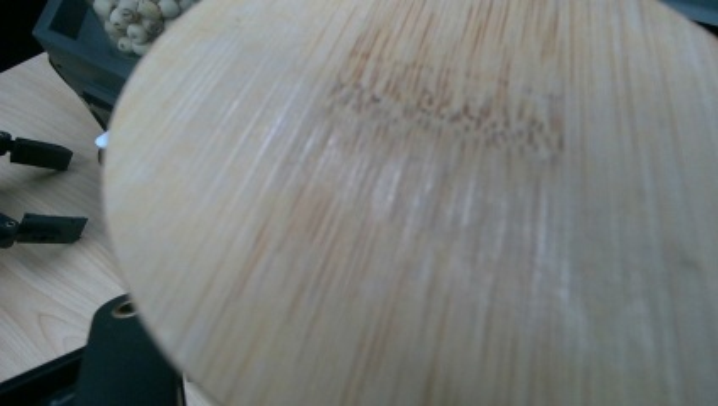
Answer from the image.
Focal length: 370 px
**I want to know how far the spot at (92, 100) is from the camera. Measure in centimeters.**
About 23.6 centimeters.

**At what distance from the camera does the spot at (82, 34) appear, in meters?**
0.260 meters or so.

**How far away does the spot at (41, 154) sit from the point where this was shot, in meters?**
I'd estimate 0.324 meters.

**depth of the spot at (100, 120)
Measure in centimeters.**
The depth is 25.3 centimeters.

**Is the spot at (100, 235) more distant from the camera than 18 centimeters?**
yes

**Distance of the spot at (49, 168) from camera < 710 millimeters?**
yes

